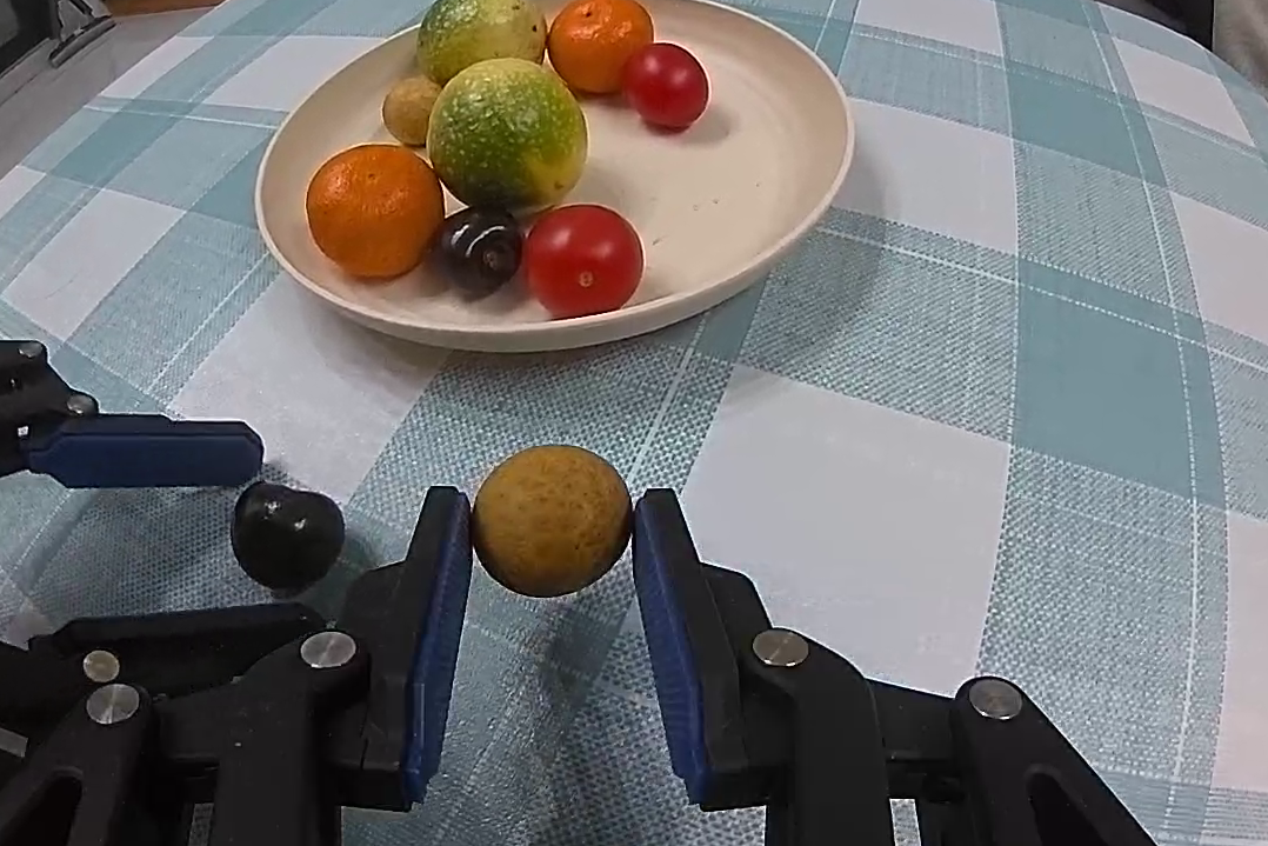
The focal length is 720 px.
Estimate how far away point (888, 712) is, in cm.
7.1
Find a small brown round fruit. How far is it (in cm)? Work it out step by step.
Pixel: (552, 521)
Edge pixels: (552, 445), (552, 598)
Span in the image = 598 - 445 = 153 px
Physical span ≈ 2.6 cm
Distance = focal length × physical span / span in the image = 720 × 2.6 / 153 = 12.2 cm
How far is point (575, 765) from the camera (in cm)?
12.5
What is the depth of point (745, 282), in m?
0.171
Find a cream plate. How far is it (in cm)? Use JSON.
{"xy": [763, 184], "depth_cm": 22.3}
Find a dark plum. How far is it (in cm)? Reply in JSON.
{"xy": [284, 537], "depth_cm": 14.5}
